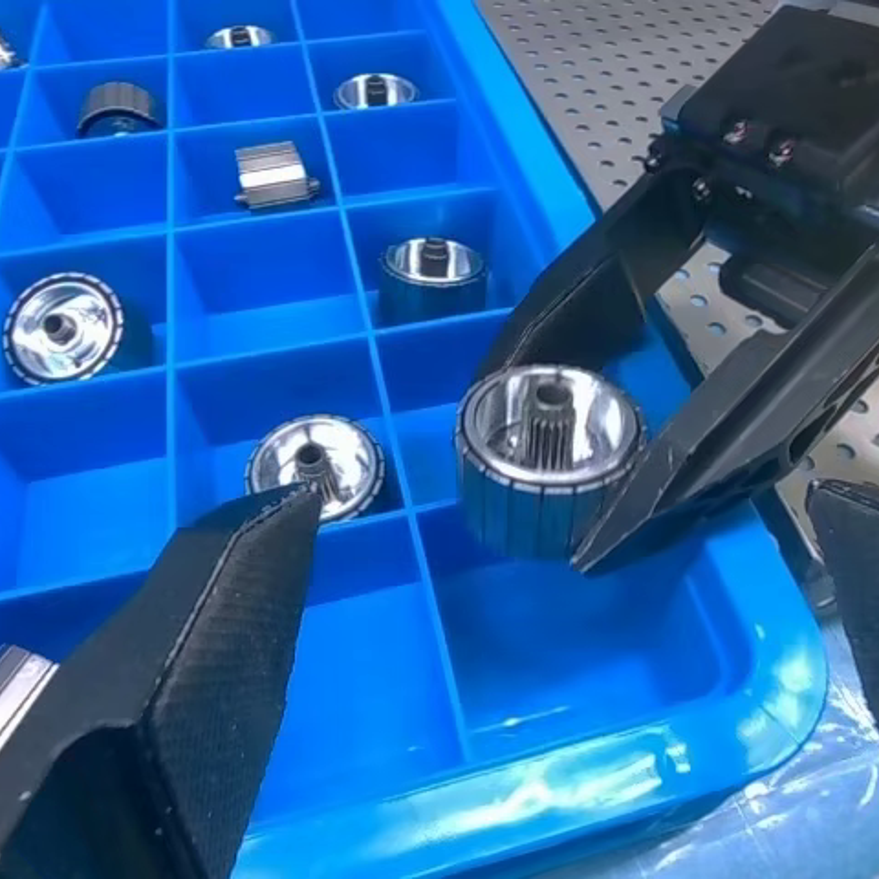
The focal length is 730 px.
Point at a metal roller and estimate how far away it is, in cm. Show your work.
Location: (548, 434)
Opposite edges: (478, 536), (587, 373)
Apparent span = √((587 - 478)² + (536 - 373)²) = 196 px
Real span ≈ 3.9 cm
Distance from the camera = focal length · real span / apparent span = 730 · 3.9 / 196 = 14.5 cm
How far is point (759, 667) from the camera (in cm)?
13.2
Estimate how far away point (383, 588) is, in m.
0.18
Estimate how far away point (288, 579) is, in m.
0.09
